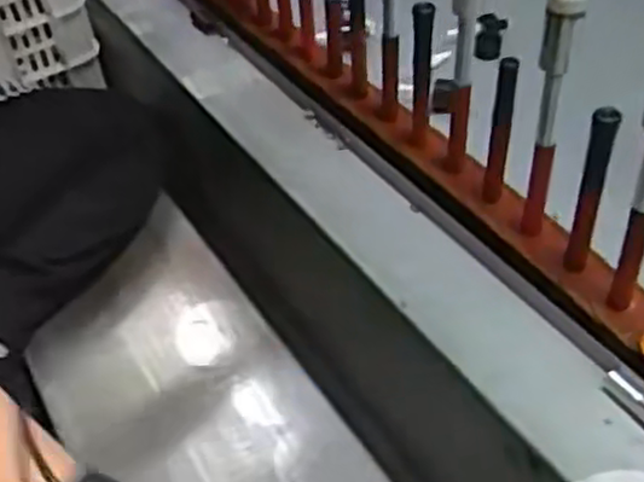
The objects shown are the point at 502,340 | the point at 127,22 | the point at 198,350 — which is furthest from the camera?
the point at 127,22

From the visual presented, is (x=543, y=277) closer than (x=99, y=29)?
Yes

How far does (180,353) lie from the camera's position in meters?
0.904

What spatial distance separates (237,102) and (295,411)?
0.353 m

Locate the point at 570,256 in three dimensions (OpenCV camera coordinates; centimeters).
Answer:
(19.8, 1.3, 67.6)

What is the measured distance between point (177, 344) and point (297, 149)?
254 mm

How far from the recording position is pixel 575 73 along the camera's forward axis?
1170 mm

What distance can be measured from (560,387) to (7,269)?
57.3cm

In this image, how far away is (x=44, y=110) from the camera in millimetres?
969

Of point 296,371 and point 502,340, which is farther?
point 296,371

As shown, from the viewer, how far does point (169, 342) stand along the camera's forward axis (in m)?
0.911

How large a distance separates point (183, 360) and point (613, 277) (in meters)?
0.463

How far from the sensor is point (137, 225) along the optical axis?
1.017 m

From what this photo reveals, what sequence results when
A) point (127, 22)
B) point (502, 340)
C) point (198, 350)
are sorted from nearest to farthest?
1. point (502, 340)
2. point (198, 350)
3. point (127, 22)

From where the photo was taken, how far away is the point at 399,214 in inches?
30.49

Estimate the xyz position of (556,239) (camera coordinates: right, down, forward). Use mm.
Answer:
(193, -1, 700)

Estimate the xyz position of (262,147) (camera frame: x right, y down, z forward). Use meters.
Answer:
(-0.063, -0.099, 0.887)

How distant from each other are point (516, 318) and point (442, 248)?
0.341 feet

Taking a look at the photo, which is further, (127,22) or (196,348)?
(127,22)

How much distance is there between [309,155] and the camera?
0.856 m

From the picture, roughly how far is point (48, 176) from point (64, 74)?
0.881 ft

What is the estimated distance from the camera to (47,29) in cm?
111.1

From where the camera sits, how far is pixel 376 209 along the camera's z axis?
78.5 centimetres
